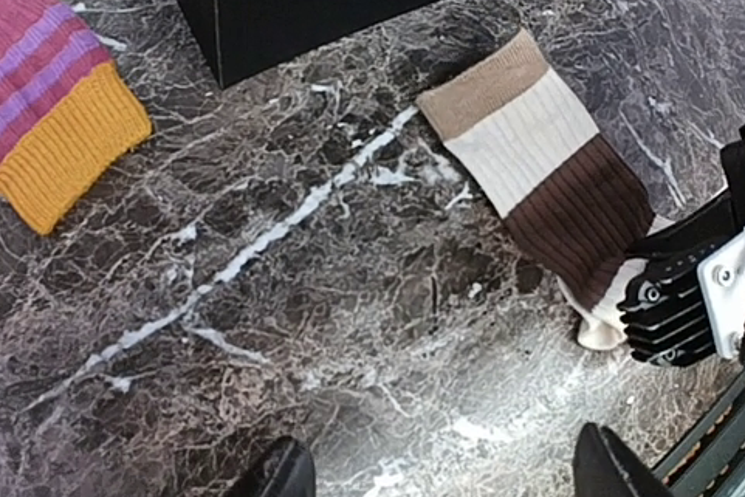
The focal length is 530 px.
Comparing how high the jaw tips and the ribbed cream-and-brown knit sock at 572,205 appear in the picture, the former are lower.
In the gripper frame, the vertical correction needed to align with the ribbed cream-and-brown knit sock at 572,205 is 3.7 centimetres down.
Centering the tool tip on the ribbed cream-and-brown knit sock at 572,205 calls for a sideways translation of 6.9 centimetres to the right.
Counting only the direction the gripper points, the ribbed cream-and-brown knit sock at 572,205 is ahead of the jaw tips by 17.7 centimetres.
